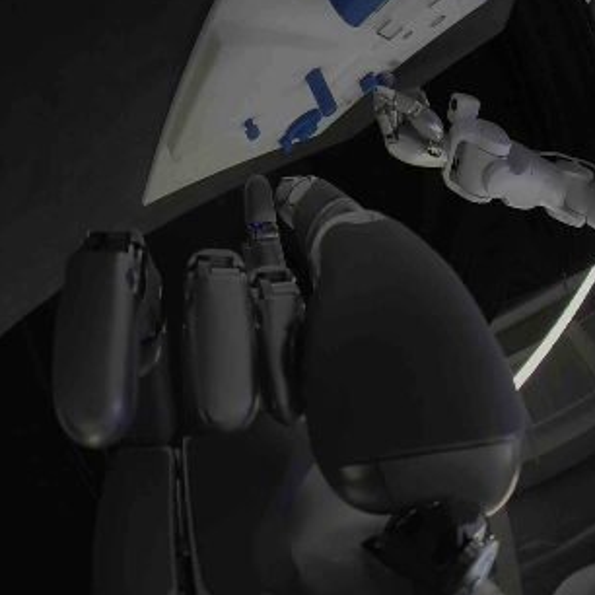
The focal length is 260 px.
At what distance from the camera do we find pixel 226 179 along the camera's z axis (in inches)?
16.65

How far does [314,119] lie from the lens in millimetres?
342

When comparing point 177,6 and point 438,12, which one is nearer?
point 177,6

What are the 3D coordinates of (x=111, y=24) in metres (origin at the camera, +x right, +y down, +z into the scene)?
(-0.083, -0.089, 0.070)

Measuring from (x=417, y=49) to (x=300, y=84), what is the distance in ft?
0.789

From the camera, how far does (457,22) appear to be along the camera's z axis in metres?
0.266

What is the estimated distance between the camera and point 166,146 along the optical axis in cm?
18.7

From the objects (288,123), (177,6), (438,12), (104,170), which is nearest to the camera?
(177,6)

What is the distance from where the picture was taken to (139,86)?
0.116 meters

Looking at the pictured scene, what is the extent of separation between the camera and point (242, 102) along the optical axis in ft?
0.587

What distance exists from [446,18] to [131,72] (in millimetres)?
364

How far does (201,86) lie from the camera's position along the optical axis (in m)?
0.129

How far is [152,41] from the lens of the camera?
9.5 cm

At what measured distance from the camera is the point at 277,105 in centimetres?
23.1

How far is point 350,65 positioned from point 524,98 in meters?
1.375

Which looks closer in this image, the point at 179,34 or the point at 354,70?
the point at 179,34

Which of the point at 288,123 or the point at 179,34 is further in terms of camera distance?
the point at 288,123

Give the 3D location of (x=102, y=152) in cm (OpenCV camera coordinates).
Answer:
(-13.7, -7.4, 14.1)

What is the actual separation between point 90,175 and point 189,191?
20.1 cm

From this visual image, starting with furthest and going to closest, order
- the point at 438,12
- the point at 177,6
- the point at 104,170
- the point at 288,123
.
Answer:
the point at 288,123 → the point at 438,12 → the point at 104,170 → the point at 177,6

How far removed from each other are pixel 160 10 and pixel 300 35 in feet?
0.345

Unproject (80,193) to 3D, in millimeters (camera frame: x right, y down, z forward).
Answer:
(-170, -58, 158)

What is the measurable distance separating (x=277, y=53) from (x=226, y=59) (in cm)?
4.5
